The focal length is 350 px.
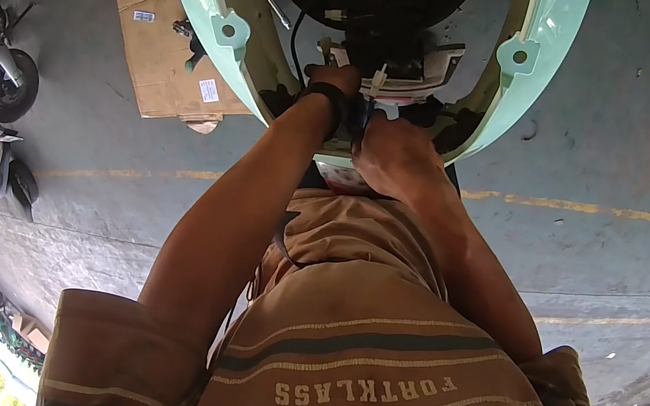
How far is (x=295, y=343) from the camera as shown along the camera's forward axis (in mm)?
231

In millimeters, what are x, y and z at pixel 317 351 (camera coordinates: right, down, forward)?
(-5, 101, 220)

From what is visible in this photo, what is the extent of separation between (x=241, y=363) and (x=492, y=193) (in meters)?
1.371

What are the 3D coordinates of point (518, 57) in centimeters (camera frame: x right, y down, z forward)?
(17.8, -13.8, 26.3)

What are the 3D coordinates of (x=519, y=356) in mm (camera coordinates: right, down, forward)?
(185, 143, 265)

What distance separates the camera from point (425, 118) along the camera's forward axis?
3.479ft

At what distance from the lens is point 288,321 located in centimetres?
26.2

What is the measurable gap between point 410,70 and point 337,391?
535mm

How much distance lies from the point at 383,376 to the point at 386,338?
0.034m

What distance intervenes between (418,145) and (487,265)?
0.439 feet

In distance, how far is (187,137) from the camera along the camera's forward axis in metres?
1.571

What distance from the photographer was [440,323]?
25.7cm

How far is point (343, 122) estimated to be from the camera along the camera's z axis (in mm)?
376

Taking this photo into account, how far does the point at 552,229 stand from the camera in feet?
4.380

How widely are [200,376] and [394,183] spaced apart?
0.233 metres

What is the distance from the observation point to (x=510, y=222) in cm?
138.9

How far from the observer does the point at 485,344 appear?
0.794 feet
